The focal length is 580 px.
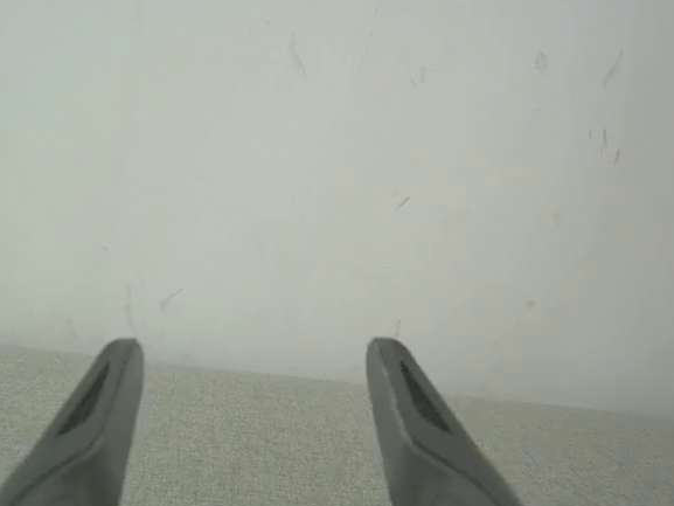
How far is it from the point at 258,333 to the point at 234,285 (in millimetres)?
57

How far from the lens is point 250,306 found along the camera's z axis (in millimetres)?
551

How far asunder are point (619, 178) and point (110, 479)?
562 millimetres

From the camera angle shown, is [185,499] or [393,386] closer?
[393,386]

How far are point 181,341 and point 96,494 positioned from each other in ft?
1.637

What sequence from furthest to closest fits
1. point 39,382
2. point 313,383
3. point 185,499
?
point 313,383, point 39,382, point 185,499

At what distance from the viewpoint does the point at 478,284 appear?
57.5 centimetres

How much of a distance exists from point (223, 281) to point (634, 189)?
1.265 ft

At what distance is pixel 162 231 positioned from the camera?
51.0cm

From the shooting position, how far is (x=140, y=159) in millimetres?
483

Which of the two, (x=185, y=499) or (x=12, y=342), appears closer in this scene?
(x=185, y=499)

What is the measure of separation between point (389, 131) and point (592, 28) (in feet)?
0.594

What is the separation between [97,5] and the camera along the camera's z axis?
0.433 m

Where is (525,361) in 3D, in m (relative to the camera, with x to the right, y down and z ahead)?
(0.192, 0.113, 0.617)

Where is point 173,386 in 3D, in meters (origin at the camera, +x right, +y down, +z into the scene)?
(-0.114, 0.093, 0.392)

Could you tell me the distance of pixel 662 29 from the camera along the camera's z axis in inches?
19.94

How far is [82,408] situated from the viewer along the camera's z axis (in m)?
0.082

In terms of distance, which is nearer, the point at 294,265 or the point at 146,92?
the point at 146,92

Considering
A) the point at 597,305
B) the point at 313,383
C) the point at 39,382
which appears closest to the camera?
the point at 39,382

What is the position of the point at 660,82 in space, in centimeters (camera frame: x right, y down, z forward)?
(27.3, -14.5, 52.3)

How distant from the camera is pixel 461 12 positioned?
0.476m

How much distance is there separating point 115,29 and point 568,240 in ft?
1.441

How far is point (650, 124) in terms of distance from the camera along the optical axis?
536mm
